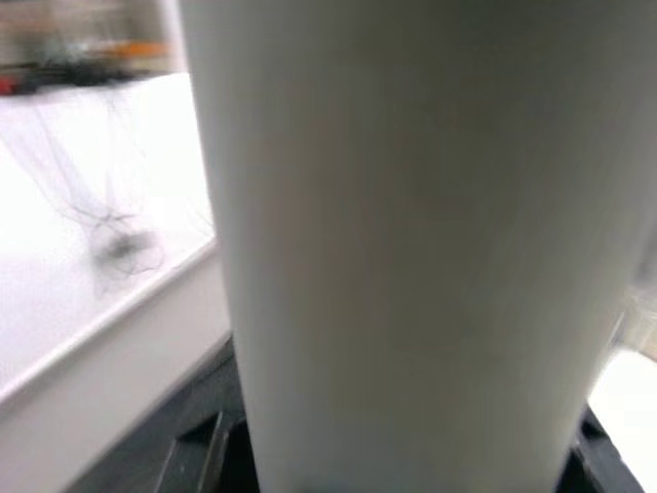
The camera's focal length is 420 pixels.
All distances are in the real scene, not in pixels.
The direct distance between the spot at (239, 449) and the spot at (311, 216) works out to 4.0 centimetres.
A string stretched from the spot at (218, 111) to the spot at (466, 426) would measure 4.9 centimetres.
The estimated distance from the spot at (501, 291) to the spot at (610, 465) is 3.9 centimetres.
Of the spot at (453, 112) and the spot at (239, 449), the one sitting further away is the spot at (239, 449).
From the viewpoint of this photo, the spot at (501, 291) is 4.5 centimetres away.
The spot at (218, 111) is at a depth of 4.5 centimetres.
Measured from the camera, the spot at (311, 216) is 4.4 centimetres away.
